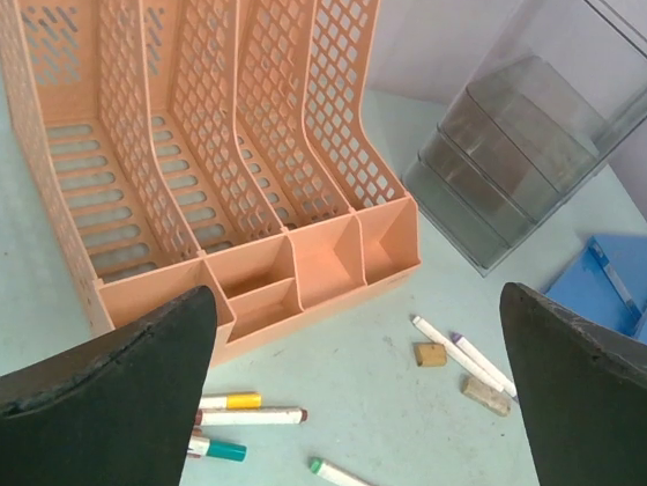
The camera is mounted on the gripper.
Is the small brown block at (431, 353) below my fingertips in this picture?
Yes.
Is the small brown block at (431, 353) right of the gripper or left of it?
Right.
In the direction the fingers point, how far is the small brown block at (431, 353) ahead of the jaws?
158 mm.
